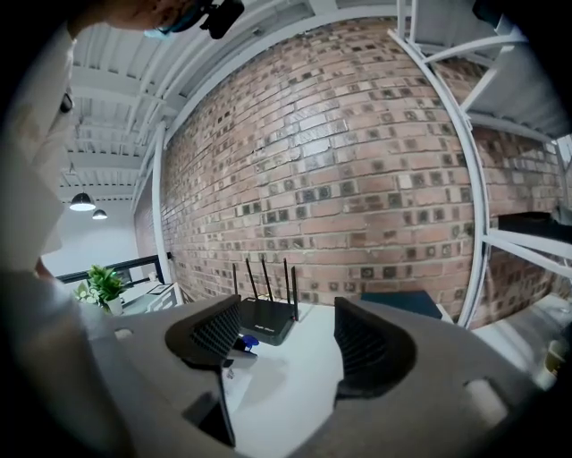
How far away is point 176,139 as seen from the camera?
3.489ft

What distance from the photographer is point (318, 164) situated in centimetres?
47.5

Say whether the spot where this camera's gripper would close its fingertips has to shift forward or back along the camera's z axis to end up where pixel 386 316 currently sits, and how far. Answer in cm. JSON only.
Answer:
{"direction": "back", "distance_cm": 5.5}

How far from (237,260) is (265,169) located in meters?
0.50

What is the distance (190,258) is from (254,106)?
1.22 meters

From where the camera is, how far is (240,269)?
28.26 inches

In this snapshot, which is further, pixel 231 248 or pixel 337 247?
pixel 231 248

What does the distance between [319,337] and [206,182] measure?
1021mm

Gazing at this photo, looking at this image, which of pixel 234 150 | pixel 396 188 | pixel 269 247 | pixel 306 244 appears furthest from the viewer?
pixel 234 150

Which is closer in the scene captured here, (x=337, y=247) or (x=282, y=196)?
(x=337, y=247)

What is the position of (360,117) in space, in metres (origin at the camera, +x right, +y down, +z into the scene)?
(0.271, -0.414, 0.378)

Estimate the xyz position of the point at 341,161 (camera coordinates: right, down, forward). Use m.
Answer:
(0.196, -0.244, 0.435)

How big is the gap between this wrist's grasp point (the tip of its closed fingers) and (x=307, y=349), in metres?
0.36

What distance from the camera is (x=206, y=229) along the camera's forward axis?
0.84 m

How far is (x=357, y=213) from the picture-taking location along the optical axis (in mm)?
433

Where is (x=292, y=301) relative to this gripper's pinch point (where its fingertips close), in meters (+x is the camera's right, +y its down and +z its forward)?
(0.032, 0.264, 0.448)

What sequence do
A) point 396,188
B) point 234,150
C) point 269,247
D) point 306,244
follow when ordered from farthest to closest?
point 234,150 → point 269,247 → point 306,244 → point 396,188

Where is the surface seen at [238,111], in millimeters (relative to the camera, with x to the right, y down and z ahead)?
(-292, -708, 631)

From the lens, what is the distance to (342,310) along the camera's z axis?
0.08 m

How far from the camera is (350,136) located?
407 mm

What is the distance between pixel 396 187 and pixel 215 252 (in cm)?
98.0

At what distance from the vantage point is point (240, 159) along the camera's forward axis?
64.5 centimetres

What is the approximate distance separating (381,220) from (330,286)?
1.017 ft

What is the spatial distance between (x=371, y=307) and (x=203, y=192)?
1.03 meters

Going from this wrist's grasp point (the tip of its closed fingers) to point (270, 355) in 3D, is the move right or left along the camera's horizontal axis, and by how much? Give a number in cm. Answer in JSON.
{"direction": "left", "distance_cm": 4.0}

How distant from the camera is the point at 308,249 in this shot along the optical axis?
0.53 metres

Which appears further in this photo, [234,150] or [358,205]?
[234,150]
